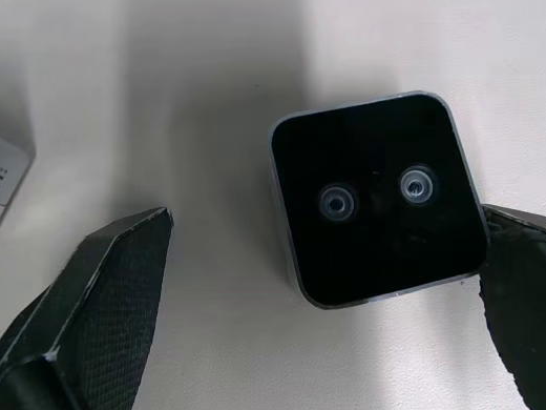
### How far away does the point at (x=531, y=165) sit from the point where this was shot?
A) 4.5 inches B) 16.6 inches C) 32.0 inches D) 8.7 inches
A

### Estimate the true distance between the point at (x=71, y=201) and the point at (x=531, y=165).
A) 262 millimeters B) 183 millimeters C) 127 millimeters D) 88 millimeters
C

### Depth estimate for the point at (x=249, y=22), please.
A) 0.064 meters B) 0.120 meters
B

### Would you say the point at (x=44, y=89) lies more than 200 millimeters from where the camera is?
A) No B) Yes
A

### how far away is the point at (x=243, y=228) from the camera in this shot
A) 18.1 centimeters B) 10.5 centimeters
B

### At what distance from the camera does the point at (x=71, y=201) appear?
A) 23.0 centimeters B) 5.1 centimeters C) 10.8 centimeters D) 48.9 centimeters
C

